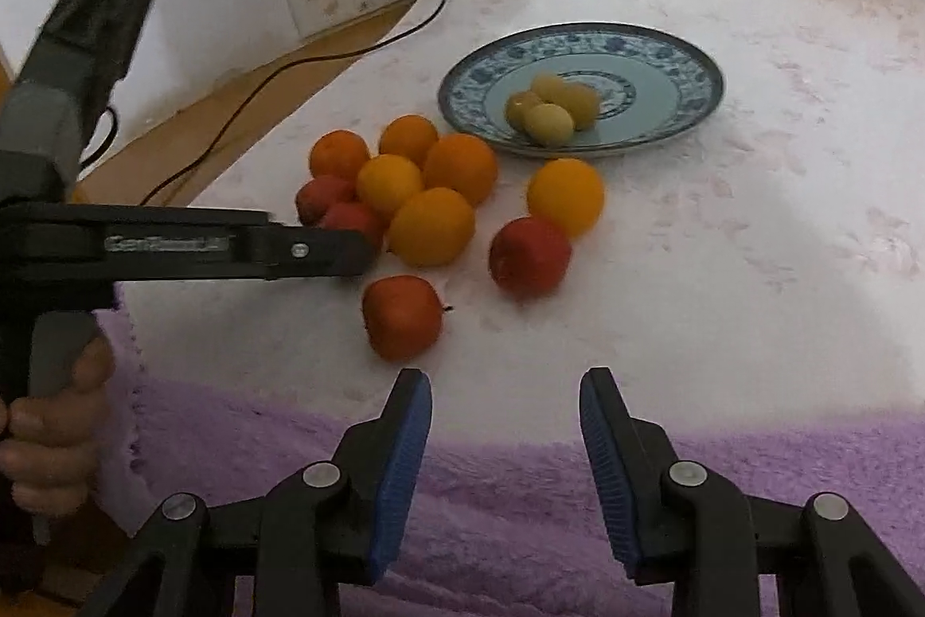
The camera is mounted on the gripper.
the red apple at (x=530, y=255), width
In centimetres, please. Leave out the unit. 3.0
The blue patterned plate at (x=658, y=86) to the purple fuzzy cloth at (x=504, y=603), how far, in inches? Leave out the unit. 11.3
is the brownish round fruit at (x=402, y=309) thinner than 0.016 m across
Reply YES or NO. NO
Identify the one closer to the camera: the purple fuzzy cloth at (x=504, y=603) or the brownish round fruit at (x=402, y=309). purple fuzzy cloth
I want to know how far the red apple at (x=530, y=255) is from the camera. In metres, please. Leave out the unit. 0.181
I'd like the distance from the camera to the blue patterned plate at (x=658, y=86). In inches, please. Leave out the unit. 11.4
